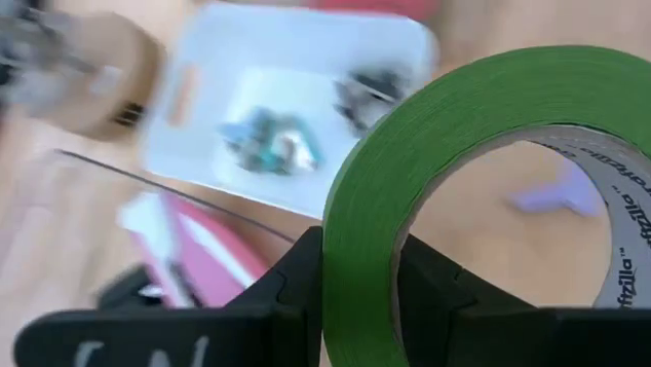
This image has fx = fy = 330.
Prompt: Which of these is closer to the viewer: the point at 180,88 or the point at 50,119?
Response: point at 180,88

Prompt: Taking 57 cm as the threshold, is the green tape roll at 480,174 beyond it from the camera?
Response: No.

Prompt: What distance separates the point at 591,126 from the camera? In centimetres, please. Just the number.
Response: 8.8

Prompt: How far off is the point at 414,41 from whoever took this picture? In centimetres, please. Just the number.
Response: 22.2

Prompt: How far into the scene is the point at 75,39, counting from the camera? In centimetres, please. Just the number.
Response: 38.0

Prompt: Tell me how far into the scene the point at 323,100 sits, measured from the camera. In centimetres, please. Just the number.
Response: 31.3

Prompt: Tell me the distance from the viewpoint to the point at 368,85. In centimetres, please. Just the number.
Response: 28.7

